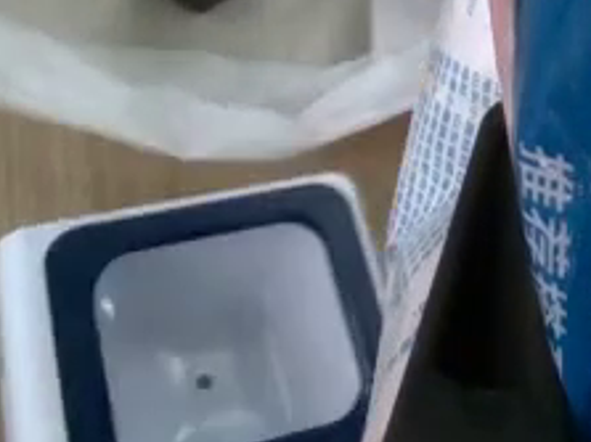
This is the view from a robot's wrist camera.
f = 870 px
What's the range from the camera to the scanner near (200,361)?
A: 0.156 meters B: 0.262 meters
B: 0.262 meters
I want to know how far the scanner near (200,361) is from the spot at pixel (194,210).
A: 0.123 meters B: 0.199 meters C: 0.076 meters D: 0.047 meters
D: 0.047 meters
Distance of the spot at pixel (406,9) from the lens?
A: 0.182 meters B: 0.716 meters C: 0.092 meters D: 0.361 meters
D: 0.361 meters
